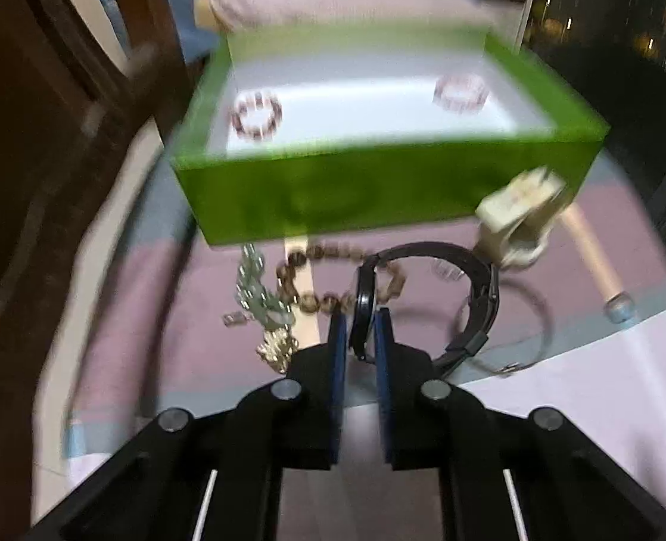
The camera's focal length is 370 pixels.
**What depth does the camera see point 328,121 at? Roughly is fine.**
about 309 mm

**What's the distance from my viewpoint to point 204,220? Roughly is fine.**
about 212 mm

**depth of point 165,156 relative to point 610,444, how much more
Roughly is fine.**
about 103 mm

**At what distance from the camera does point 267,173 appear? Roughly is fine.**
about 187 mm

**Could you estimate how far point 414,36 is from the camera? Roughly is fine.**
about 303 mm

